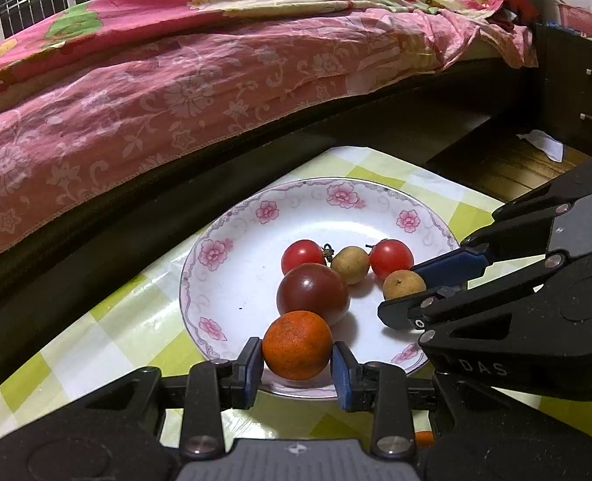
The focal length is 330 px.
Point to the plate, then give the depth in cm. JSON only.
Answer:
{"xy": [223, 282], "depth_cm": 22.3}

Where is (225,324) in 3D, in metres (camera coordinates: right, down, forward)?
(-0.044, 0.052, 0.196)

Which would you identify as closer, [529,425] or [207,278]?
[529,425]

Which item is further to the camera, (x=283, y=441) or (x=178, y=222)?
(x=178, y=222)

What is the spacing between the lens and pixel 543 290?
7.9cm

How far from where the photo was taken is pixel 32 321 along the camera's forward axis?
19.8 cm

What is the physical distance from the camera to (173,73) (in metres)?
0.237

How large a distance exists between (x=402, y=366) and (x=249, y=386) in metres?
0.084

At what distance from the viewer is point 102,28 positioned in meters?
0.248

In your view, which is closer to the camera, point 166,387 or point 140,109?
point 166,387

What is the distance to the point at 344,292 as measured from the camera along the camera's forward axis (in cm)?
17.8

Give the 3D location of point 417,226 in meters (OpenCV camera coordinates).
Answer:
(0.088, -0.011, 0.227)

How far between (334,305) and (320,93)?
0.824 feet

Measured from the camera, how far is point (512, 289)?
9.5 cm

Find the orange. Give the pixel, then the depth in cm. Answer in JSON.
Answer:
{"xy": [297, 345], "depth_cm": 13.4}

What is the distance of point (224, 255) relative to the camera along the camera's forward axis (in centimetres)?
23.8

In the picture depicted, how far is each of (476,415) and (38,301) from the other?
0.941 feet

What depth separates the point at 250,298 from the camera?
218 mm

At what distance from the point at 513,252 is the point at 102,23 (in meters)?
0.415
